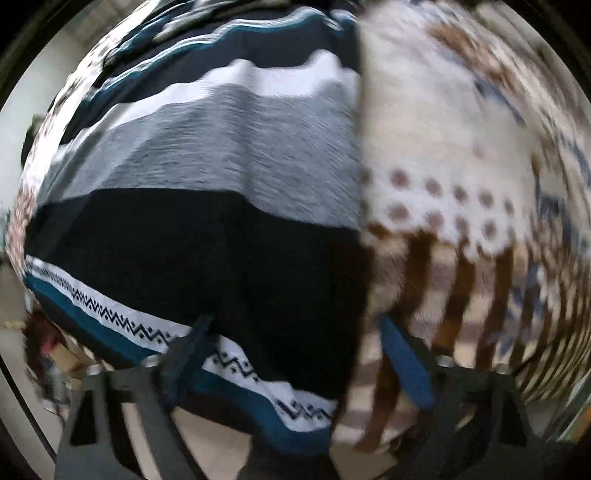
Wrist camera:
**Question:** From the fleecy plush blanket seen at (461, 155), how far is the spot at pixel (460, 139)? In m, please. Digits only.
**Answer:** 0.014

**Question:** Depth estimate for the fleecy plush blanket seen at (461, 155), please. In m, please. Digits only.
**Answer:** 0.112

**Question:** I'd like the distance from the camera to the spot at pixel (252, 239). In m, please. Digits only.
**Answer:** 0.112

**Question:** Depth of the spot at pixel (463, 191) from the viewer? In m, please. Digits only.
**Answer:** 0.111

**Question:** Give me the direct distance from the spot at pixel (451, 120) to the spot at pixel (272, 244). In m, please. Digits only.
**Answer:** 0.150

**Question:** Depth estimate for the spot at pixel (272, 244), please. In m, please. Digits only.
**Answer:** 0.111

